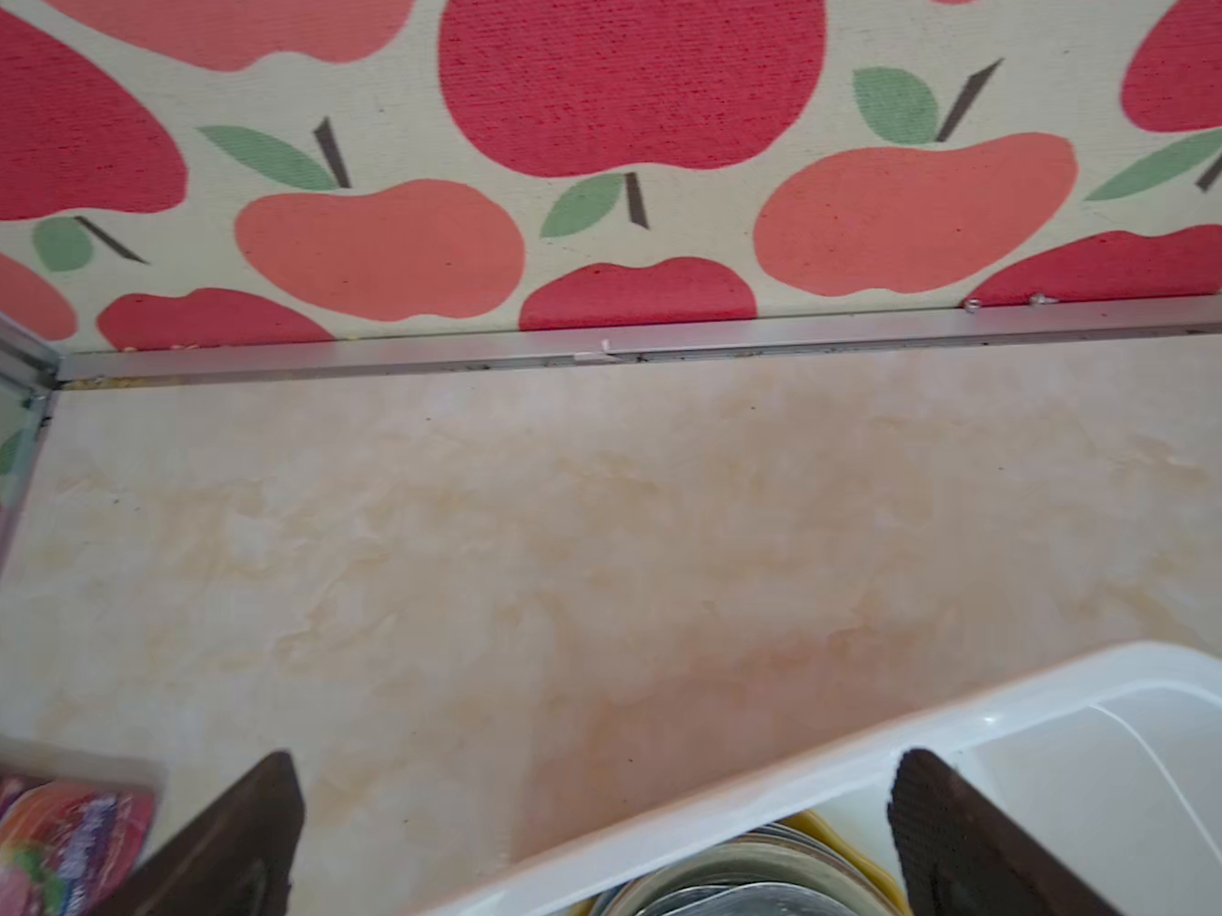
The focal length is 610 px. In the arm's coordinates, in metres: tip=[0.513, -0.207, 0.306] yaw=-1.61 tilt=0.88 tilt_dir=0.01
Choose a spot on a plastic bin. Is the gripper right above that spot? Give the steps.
Plastic bin: at (1143, 757)
Spot straight below the gripper: (627, 729)
Offset right in the picture ~ 0.195 m
Offset up in the picture ~ -0.005 m
Picture right, in the arm's axes = (cos(yaw), sin(yaw)) = (cos(-1.61), sin(-1.61)) = (-0.039, -0.999)
Picture up, in the arm's axes = (-sin(yaw), cos(yaw)) = (0.999, -0.039)
Move = offset right * picture right + offset up * picture up = 0.195 * (-0.039, -0.999) + (-0.005) * (0.999, -0.039) = (-0.013, -0.195) m
Goal = tip + move = (0.513, -0.207) + (-0.013, -0.195) = (0.500, -0.402) m
Length of the move = sqrt((-0.013)**2 + (-0.195)**2) = 0.195 m
Lined up (within 0.02 m)? 0.195 >= 0.02, so no
